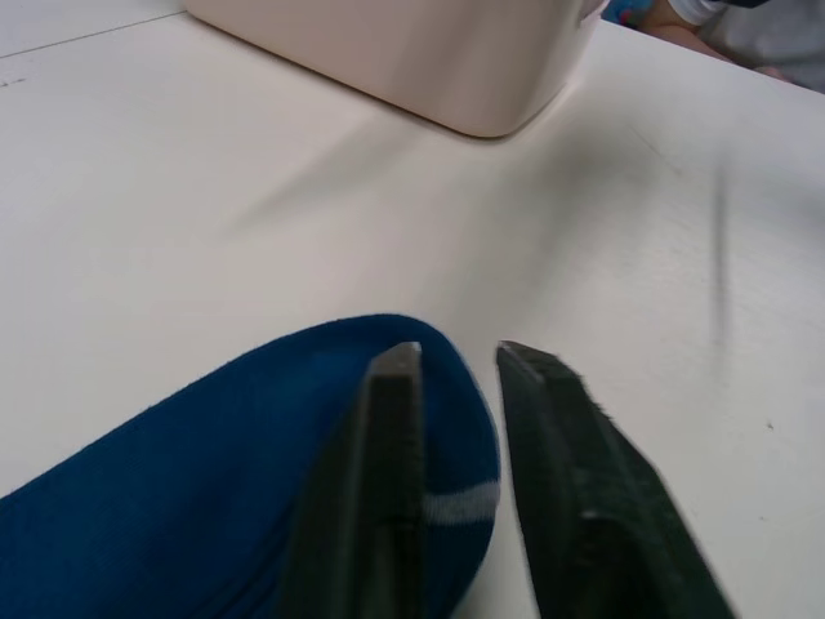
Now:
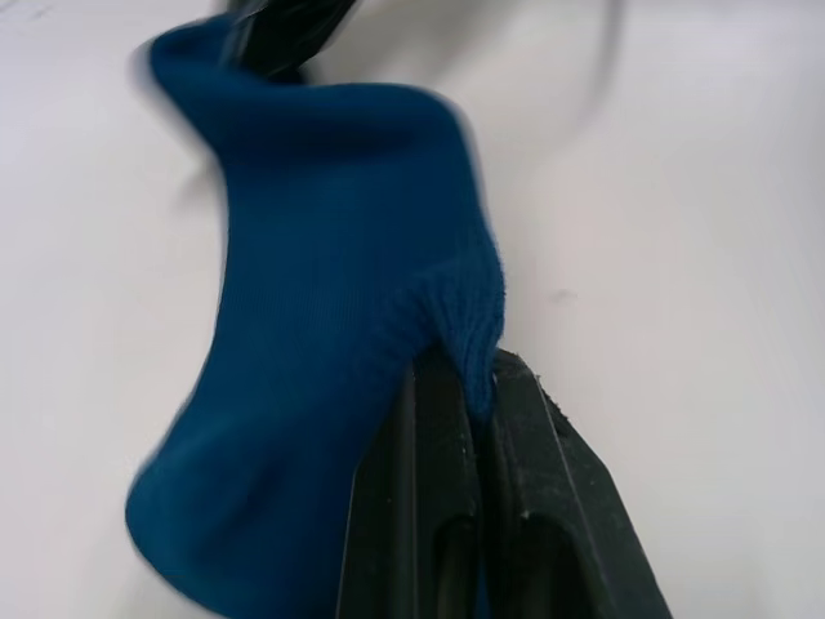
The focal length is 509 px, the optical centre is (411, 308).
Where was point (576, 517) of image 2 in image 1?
on the gripper
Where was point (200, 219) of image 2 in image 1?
[82, 404]
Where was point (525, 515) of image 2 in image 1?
on the gripper
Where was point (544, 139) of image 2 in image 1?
hidden
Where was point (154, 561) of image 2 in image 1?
out of view
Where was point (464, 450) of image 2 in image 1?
on the gripper
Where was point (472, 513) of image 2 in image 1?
on the gripper
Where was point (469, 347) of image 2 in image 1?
on the gripper
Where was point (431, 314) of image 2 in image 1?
on the gripper
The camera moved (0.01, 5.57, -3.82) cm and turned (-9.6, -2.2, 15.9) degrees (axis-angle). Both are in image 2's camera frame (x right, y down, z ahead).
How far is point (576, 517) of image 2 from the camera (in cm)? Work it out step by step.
In image 1: it moves with the camera, so can't triangulate
Depth ≈ 5.7 cm
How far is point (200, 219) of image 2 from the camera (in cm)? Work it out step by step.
In image 1: (82, 404)
Lens distortion: small
Corrected for the turn = (82, 404) rotated by (9.6, 2.2, -15.9) degrees = (143, 396)
Shift in y = 396 - 219 = 177 px
Pixels from centre = 396 - 308 = 88 px
Depth = (focal length * move down - pixels from centre * move ahead) / shift = (509 * 5.57 - 88 * (-3.82)) / 177 = (2835.13 - (-336.16)) / 177 = 3171.29 / 177 = 17.9 cm
